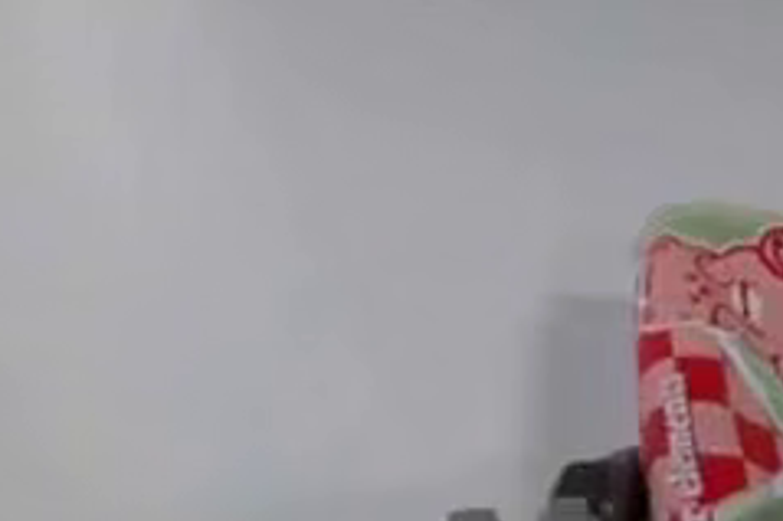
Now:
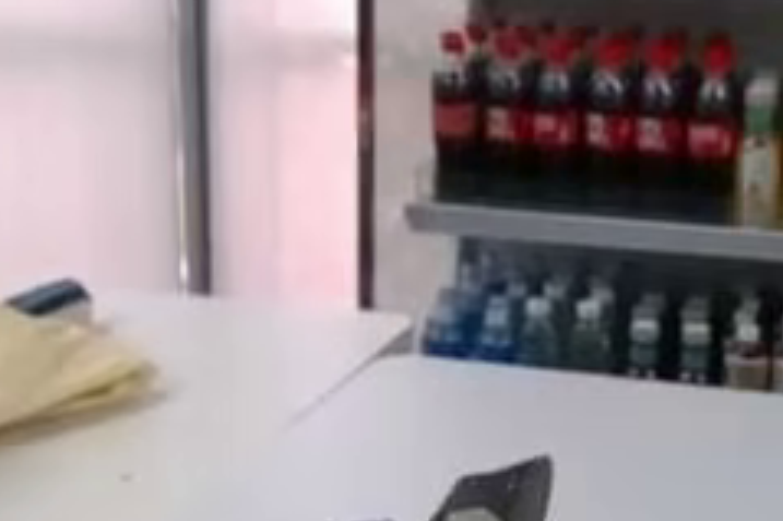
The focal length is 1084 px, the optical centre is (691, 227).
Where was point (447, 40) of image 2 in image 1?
out of view
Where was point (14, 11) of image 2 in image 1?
out of view
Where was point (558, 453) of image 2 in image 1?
[281, 8]
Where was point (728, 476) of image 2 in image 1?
[512, 38]
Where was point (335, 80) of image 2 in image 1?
out of view
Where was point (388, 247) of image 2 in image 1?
out of view
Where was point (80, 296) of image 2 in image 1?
out of view
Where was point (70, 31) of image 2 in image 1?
out of view
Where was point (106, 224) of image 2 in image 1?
out of view
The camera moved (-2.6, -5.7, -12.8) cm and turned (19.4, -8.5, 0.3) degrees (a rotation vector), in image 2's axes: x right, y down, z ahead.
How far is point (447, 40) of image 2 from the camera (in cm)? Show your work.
In image 1: out of view, so can't triangulate
Estimated depth ~ 152.5 cm
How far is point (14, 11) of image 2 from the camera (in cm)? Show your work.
In image 1: out of view, so can't triangulate
Estimated depth ~ 219.1 cm
